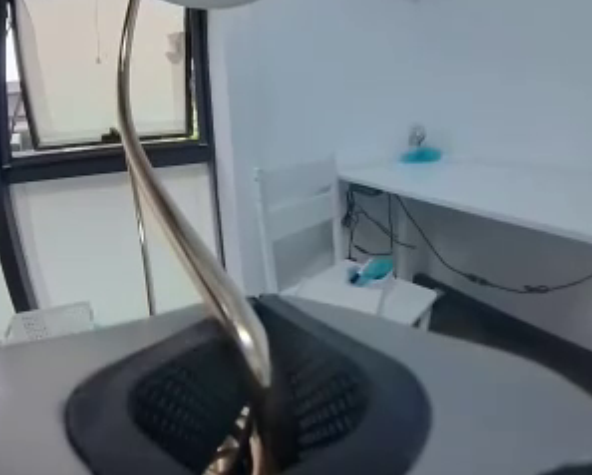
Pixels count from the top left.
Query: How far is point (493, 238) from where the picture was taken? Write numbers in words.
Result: One hundred twenty-seven centimetres
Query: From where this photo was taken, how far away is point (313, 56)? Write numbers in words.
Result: One hundred three centimetres
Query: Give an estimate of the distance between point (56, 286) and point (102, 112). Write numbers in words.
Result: Eighty-one centimetres
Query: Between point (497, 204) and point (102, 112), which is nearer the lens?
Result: Point (497, 204)
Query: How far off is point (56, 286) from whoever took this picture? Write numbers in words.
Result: One hundred eleven centimetres
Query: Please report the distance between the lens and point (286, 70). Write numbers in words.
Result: One hundred centimetres
